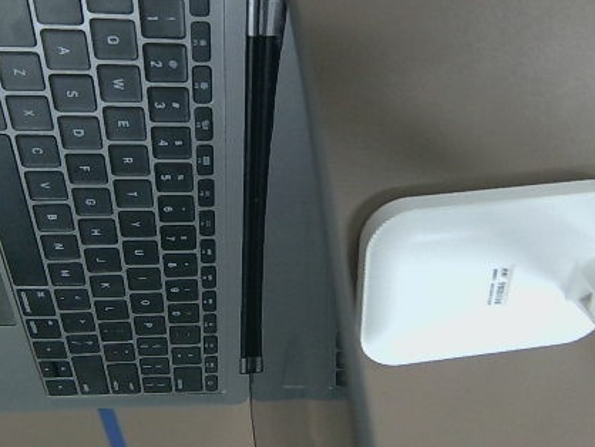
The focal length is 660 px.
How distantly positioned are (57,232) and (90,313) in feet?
0.16

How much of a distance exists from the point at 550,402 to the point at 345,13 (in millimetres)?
343

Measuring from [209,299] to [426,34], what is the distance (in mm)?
170

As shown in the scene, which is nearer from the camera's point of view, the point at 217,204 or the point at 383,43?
the point at 217,204

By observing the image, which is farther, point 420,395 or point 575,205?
point 420,395

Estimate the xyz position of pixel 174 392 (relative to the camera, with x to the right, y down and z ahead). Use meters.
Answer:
(-0.063, 0.086, 0.343)

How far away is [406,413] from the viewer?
48.5 centimetres

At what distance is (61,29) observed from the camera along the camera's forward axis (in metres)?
0.21

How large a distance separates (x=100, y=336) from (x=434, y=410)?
274 mm

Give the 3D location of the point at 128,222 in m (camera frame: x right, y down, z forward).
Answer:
(-0.068, 0.000, 0.266)

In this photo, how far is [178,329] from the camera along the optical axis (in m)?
0.31

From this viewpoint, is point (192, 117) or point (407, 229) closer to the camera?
point (192, 117)

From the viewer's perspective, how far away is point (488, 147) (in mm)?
375

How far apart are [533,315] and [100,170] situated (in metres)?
0.30

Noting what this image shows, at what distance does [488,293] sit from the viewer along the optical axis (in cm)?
41.4

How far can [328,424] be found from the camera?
142 millimetres

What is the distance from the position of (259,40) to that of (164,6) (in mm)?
33

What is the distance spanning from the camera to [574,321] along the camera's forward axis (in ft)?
1.45

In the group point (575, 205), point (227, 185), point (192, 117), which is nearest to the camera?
point (192, 117)

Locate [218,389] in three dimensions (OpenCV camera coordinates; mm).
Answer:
(-41, 85, 345)

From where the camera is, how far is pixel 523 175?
15.39 inches

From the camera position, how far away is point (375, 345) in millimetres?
423

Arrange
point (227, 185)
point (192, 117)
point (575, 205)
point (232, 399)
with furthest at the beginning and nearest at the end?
point (575, 205), point (232, 399), point (227, 185), point (192, 117)
